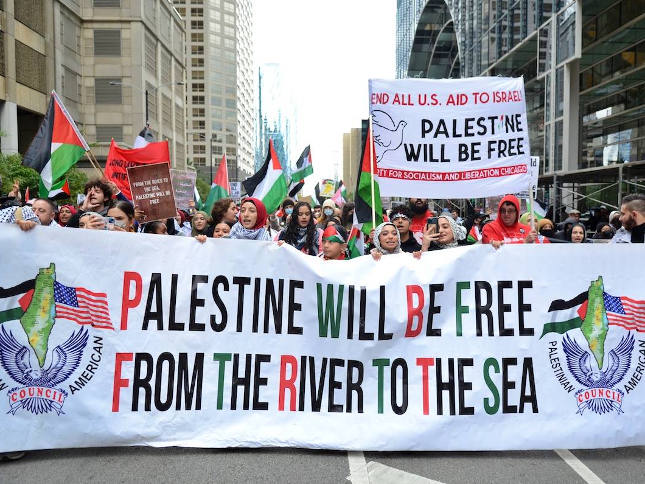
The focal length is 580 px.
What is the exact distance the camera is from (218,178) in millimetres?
12707

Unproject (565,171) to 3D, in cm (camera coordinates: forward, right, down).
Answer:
(2035, 862, -248)

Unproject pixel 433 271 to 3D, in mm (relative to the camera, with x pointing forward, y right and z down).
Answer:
(4369, 841, 226)

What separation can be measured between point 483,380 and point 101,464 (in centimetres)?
268

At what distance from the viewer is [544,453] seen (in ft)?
13.5

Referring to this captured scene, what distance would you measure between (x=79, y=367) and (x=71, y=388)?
149 mm

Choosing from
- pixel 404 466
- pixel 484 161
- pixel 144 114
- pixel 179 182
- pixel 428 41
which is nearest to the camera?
pixel 404 466

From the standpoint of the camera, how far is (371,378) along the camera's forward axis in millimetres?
4207

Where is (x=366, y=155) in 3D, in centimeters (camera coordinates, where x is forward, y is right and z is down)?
(606, 46, -90)

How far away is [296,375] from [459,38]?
4696 cm

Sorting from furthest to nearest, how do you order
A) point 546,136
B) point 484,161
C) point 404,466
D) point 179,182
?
point 546,136 → point 179,182 → point 484,161 → point 404,466

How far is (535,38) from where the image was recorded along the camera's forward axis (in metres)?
28.6

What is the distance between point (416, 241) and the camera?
20.1 ft

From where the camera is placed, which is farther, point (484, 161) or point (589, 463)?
point (484, 161)

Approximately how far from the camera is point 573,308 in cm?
425

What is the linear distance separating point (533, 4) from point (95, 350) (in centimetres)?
2983

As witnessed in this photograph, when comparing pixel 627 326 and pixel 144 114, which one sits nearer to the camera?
pixel 627 326

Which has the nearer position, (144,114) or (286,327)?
(286,327)

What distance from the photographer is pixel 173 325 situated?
427cm

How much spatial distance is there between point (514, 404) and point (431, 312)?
869 millimetres

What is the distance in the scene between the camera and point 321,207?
12.8m

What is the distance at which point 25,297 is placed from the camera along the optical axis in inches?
162

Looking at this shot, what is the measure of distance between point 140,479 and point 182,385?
0.70 meters
